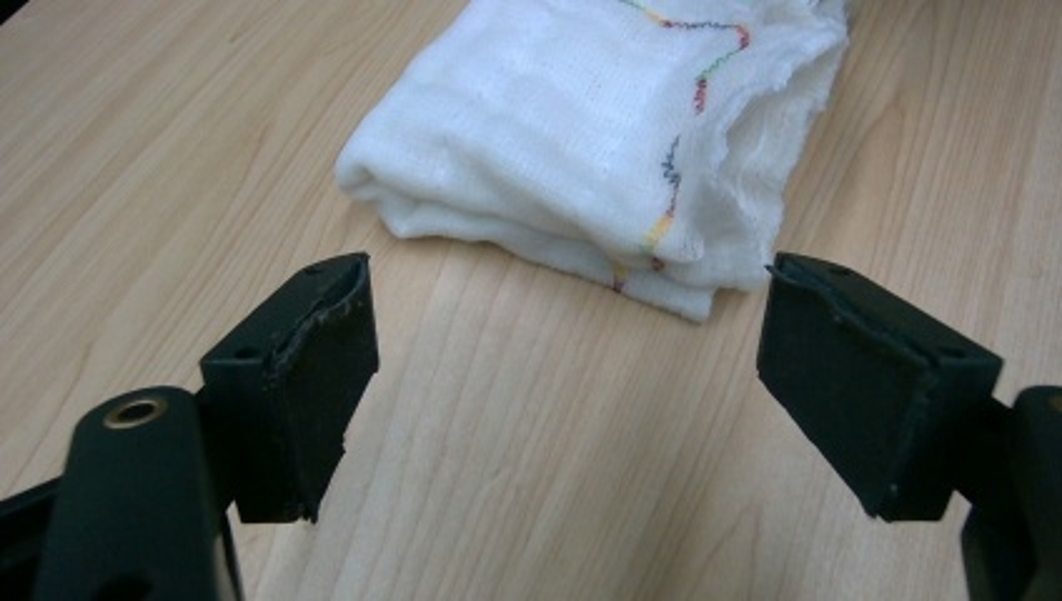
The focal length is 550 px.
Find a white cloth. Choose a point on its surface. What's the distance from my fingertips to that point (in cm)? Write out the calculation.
Where the fingertips would meet: pixel (555, 277), depth ~ 10.8 cm
White cloth: pixel (579, 136), depth ~ 16.7 cm
Ahead = object depth - fingertip depth = 16.7 - 10.8 = 5.9 cm
Right of the fingertips ~ 1.0 cm
Down from the fingertips ~ -4.6 cm
Distance = sqrt(ahead**2 + right**2 + down**2) = sqrt(5.9**2 + 1.0**2 + (-4.6)**2) = 7.5 cm
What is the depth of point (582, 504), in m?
0.145
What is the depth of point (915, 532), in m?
0.128
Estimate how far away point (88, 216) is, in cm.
23.6
